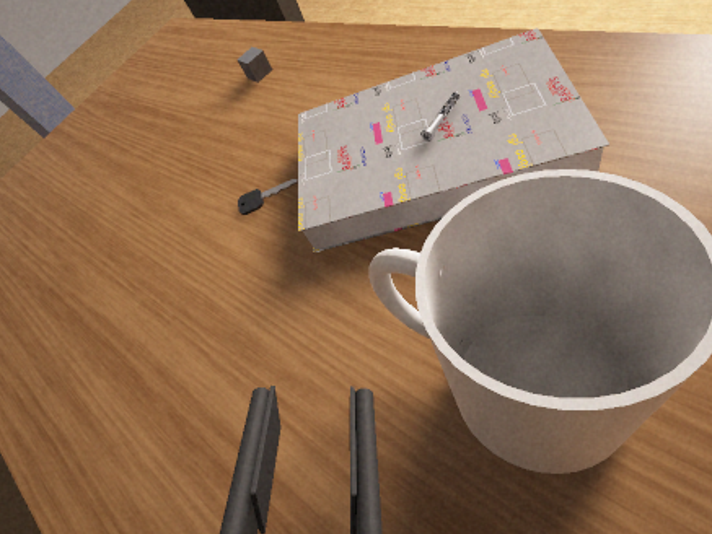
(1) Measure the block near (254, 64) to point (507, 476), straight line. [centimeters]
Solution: 45.1
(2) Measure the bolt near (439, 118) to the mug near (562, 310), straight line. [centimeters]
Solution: 15.4
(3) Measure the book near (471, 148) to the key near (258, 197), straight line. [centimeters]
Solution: 18.0
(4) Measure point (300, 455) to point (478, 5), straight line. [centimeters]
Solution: 236.9
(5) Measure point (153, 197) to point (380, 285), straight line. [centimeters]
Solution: 32.2
